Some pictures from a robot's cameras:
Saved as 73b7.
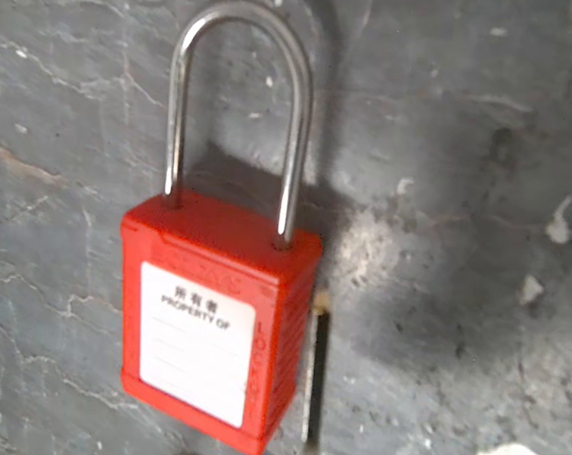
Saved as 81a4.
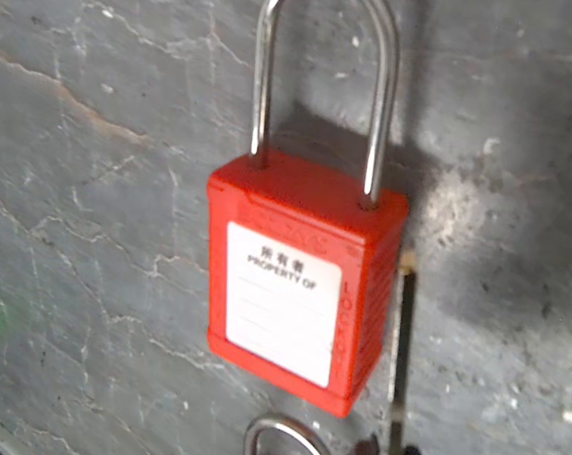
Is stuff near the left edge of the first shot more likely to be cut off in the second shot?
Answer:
No.
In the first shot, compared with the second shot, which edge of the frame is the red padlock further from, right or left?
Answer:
Right.
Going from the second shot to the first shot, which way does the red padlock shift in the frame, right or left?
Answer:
Left.
